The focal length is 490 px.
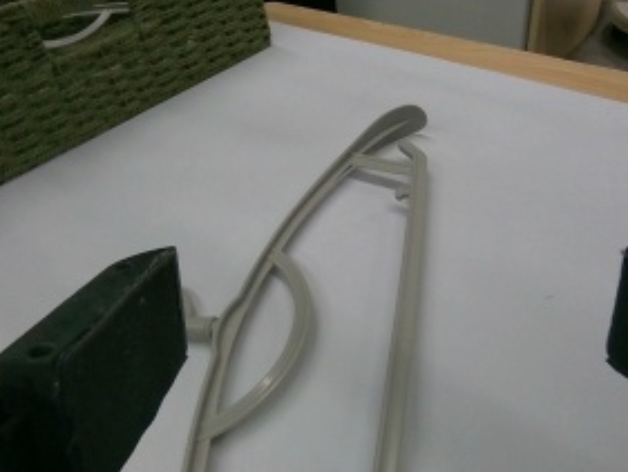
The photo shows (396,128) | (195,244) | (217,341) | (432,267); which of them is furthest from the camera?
(396,128)

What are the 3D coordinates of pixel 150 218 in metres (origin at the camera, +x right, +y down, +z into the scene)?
(-0.118, -0.013, 0.365)

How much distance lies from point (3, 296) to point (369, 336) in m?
0.242

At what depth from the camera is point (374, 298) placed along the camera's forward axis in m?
0.275

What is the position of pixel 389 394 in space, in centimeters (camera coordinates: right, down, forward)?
(3.6, 7.5, 22.7)

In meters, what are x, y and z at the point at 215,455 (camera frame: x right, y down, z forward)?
(-0.044, 0.100, 0.225)

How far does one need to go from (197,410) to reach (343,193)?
0.177 m

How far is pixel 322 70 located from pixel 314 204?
0.220 m

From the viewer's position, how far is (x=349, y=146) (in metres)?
0.359

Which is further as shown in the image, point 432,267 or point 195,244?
point 195,244

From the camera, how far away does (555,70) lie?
46.0 cm

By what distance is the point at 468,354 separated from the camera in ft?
0.782

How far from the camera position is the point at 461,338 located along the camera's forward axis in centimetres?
24.5

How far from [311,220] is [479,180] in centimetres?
12.1

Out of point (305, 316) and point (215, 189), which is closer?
point (305, 316)

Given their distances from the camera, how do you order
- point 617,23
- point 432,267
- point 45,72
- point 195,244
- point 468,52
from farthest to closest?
point 617,23
point 468,52
point 45,72
point 195,244
point 432,267

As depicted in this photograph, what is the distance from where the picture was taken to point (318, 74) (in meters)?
0.494

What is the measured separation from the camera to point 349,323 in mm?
266

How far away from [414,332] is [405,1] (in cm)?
159.2

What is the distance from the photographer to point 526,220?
0.298 meters

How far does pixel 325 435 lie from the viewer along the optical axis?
8.78 inches

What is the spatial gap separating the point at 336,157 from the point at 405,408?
8.44 inches

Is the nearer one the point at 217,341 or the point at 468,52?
the point at 217,341
